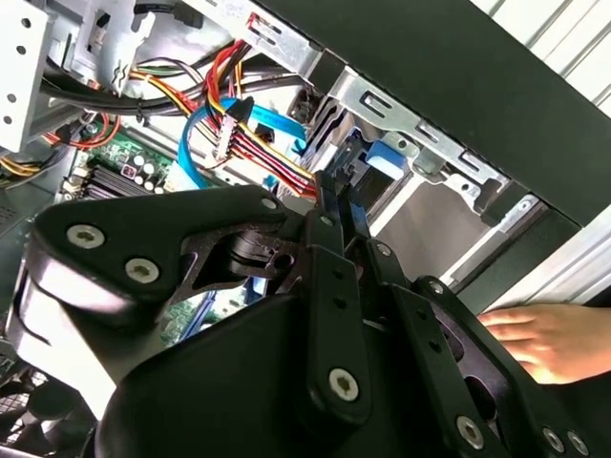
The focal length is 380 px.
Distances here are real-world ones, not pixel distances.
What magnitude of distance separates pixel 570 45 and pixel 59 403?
0.516 meters

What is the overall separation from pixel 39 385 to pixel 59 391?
0.018 meters

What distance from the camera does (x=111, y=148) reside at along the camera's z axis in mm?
309

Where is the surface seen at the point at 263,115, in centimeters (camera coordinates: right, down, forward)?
(-2.1, -5.8, 19.5)

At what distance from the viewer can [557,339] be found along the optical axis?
15.05 inches

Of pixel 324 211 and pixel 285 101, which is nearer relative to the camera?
pixel 324 211

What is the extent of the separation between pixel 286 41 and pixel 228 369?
4.27 inches

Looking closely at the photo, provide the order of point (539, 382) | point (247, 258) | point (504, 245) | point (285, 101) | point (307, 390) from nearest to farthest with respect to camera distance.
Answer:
point (307, 390) < point (247, 258) < point (504, 245) < point (285, 101) < point (539, 382)

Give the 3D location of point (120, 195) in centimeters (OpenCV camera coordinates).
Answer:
(-16.0, -2.8, 32.7)

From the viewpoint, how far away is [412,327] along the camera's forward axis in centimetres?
8.8

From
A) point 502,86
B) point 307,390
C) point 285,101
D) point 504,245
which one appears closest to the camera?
point 307,390

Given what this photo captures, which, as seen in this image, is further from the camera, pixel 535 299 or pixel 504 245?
pixel 535 299

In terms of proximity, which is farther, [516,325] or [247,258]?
[516,325]

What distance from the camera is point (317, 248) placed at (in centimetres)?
9.9

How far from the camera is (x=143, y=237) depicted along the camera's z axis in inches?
3.05

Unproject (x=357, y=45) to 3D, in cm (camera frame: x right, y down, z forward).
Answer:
(1.8, -6.1, 12.6)

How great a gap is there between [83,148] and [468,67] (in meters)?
0.289

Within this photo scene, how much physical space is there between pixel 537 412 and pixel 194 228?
89 mm

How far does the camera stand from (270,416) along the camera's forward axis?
0.203 ft

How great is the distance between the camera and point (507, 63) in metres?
0.127

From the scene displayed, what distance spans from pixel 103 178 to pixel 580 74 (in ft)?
1.293

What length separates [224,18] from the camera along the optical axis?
0.125 m

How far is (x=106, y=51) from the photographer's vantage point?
0.231m
